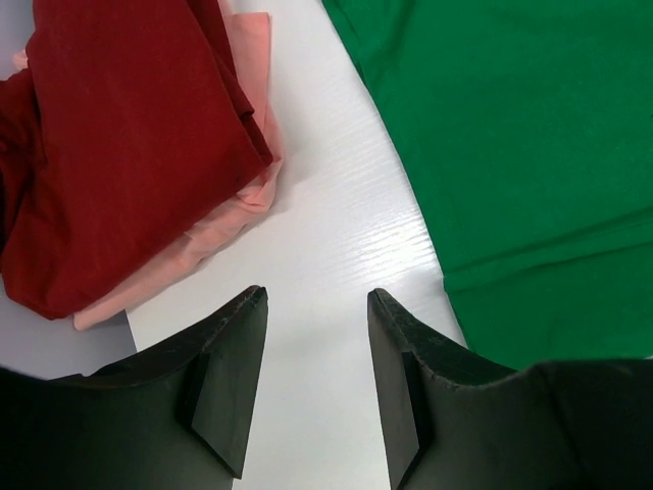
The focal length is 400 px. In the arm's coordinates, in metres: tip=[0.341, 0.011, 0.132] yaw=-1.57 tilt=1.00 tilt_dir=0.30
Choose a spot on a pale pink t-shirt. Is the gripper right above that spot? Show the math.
Pale pink t-shirt: at (245, 194)
Where the gripper would land: (396, 283)
Gap right in the picture: about -0.091 m
Gap up in the picture: about 0.058 m
Picture right, in the arm's axes = (cos(yaw), sin(yaw)) = (cos(-1.57), sin(-1.57)) = (0.001, -1.000)
Picture up, in the arm's axes = (-sin(yaw), cos(yaw)) = (1.000, 0.001)
Move = gap right * picture right + gap up * picture up = -0.091 * (0.001, -1.000) + 0.058 * (1.000, 0.001) = (0.058, 0.091) m
Goal = tip + move = (0.341, 0.011) + (0.058, 0.091) = (0.399, 0.102) m
Length of the move = sqrt(0.058^2 + 0.091^2) = 0.108 m
Lined up (within 0.02 m)? 0.108 >= 0.02, so no
